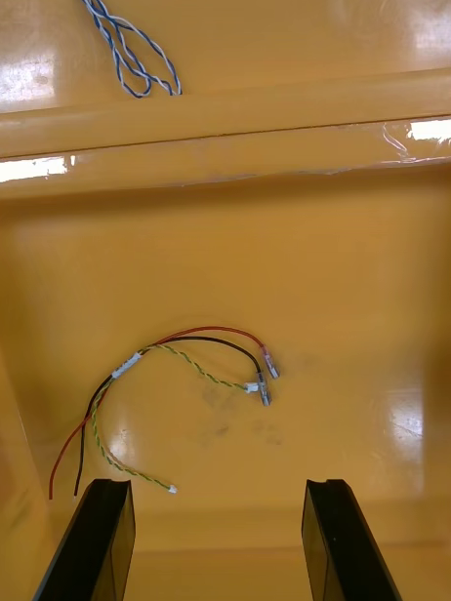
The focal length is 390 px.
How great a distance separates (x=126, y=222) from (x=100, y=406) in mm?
123

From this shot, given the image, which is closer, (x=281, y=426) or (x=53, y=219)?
(x=53, y=219)

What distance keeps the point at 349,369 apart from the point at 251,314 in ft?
0.238

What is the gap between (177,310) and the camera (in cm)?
23.1

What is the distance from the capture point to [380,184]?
0.684 feet

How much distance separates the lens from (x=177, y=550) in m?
0.291

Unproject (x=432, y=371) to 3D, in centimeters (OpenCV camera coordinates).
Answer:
(13.1, 4.5, 24.3)

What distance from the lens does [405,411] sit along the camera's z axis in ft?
0.825

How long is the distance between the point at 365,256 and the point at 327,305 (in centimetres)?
3.6

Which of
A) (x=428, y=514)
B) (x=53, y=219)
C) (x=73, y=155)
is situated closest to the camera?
(x=73, y=155)

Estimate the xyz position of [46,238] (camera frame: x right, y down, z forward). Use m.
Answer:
(-0.103, -0.036, 0.219)

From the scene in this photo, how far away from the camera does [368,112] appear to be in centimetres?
13.9

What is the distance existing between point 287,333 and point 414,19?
0.171 m

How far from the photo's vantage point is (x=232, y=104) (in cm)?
13.9

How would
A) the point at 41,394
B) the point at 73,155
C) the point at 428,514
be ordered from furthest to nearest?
the point at 428,514, the point at 41,394, the point at 73,155

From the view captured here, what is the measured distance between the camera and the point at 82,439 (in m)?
0.261

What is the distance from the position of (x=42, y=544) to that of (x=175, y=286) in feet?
0.727

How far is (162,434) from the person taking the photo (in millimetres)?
259

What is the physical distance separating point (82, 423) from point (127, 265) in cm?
11.5

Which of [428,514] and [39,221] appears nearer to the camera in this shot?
[39,221]

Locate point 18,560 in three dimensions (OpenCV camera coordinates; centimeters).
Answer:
(-13.7, 17.2, 24.9)

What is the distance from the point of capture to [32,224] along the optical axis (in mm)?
217
